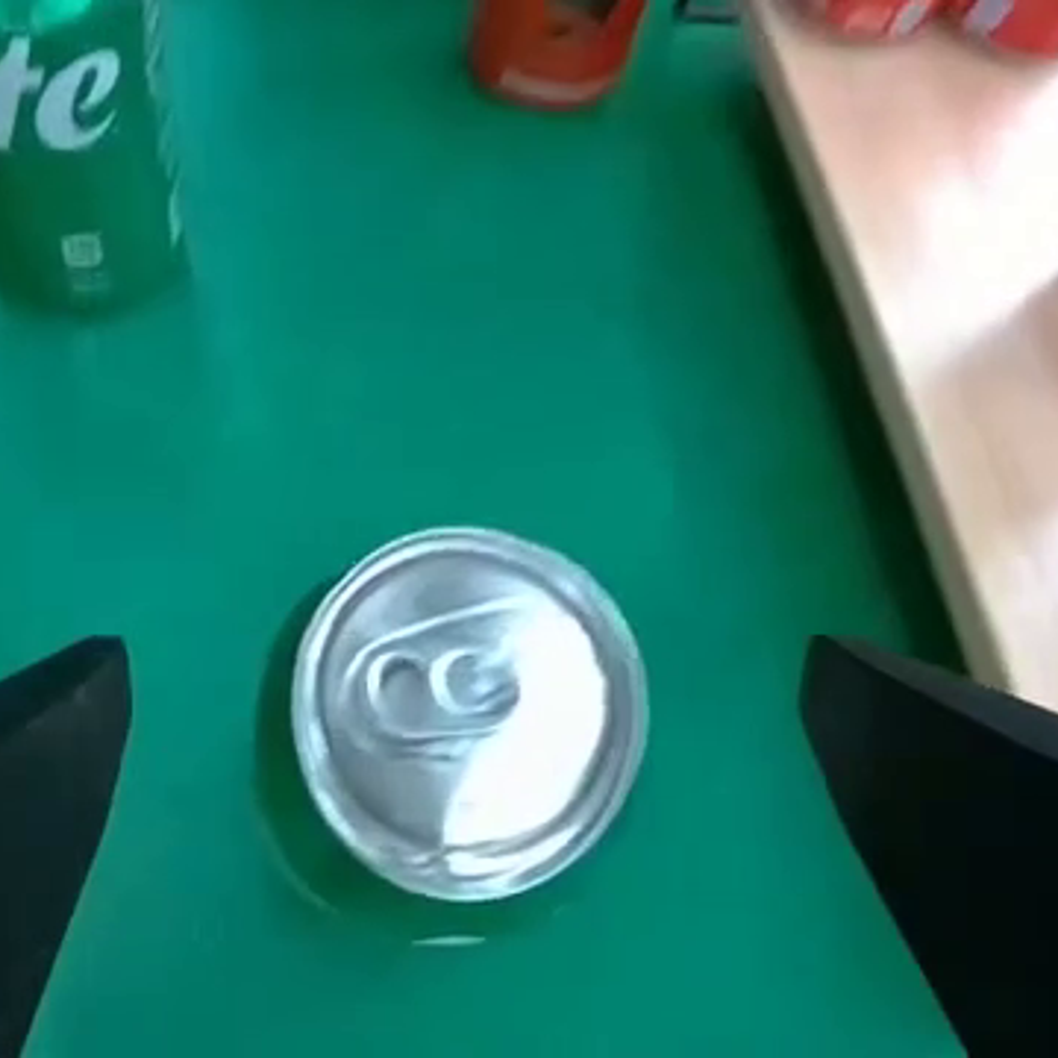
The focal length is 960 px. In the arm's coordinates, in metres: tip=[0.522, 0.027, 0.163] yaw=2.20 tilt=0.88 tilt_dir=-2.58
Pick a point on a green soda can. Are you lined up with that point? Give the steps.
Green soda can: pixel (33, 69)
Spot straight below the gripper: (450, 757)
Offset right in the picture ≈ -0.093 m
Offset up in the picture ≈ 0.161 m
Picture right, in the arm's axes = (cos(yaw), sin(yaw)) = (cos(2.20), sin(2.20)) = (-0.589, 0.808)
Picture up, in the arm's axes = (-sin(yaw), cos(yaw)) = (-0.808, -0.589)
Move = offset right · picture right + offset up · picture up = -0.093 · (-0.589, 0.808) + 0.161 · (-0.808, -0.589) = (-0.075, -0.170) m
New position = tip + move = (0.522, 0.027) + (-0.075, -0.170) = (0.447, -0.143) m
Length of the move = √((-0.075)² + (-0.170)²) = 0.186 m
Lined up (within 0.02 m)? 0.186 ≥ 0.02, so no
